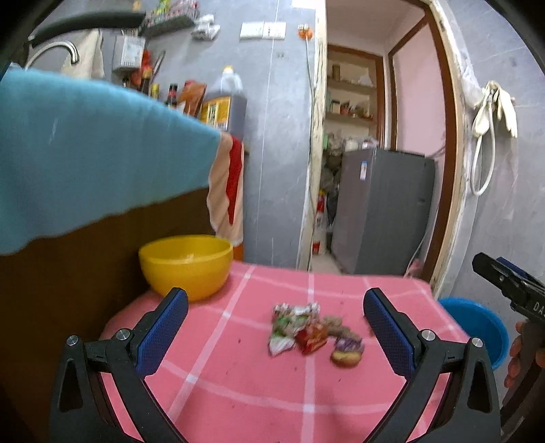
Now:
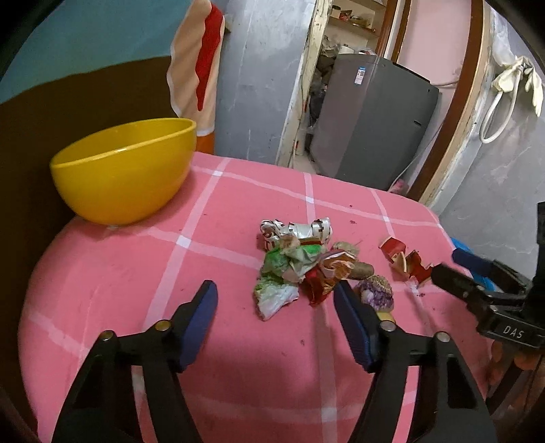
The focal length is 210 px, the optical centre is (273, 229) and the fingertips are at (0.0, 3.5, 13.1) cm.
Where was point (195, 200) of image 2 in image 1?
[233, 291]
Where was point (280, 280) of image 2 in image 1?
[283, 335]
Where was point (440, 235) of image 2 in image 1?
[422, 300]
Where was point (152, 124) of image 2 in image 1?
[202, 242]
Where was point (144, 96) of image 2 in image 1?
[192, 217]
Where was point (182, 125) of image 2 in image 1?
[222, 246]
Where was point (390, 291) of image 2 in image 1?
[359, 341]
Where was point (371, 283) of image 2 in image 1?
[344, 336]
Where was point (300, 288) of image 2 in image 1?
[295, 340]
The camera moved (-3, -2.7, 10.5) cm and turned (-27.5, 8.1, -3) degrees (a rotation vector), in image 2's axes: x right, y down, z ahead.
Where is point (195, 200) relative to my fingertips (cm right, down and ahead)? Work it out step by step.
Match in image 1: (233, 291)
Lens distortion: too large to triangulate
Depth by eye ≈ 17.9 cm
Right of the camera ≈ -7.1 cm
Down from the camera ≈ -2.7 cm
From the fingertips = (right, down, depth) - fingertips = (-7.1, -2.7, 17.9) - (0.0, 3.5, 13.1) = (-7.1, -6.2, 4.8) cm
Between the fingers? no
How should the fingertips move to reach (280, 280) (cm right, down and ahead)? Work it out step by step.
Match in image 1: (283, 335)
Lens distortion: too large to triangulate
Depth by eye ≈ 13.0 cm
Right of the camera = (x - centre x) · depth / focal length = (280 - 273) · 13.0 / 210 = 0.4 cm
Down from the camera = (y - centre y) · depth / focal length = (280 - 229) · 13.0 / 210 = 3.2 cm
From the fingertips = (right, down, depth) - fingertips = (0.4, 3.2, 13.0) - (0.0, 3.5, 13.1) = (0.4, -0.3, -0.1) cm
Between the fingers? yes
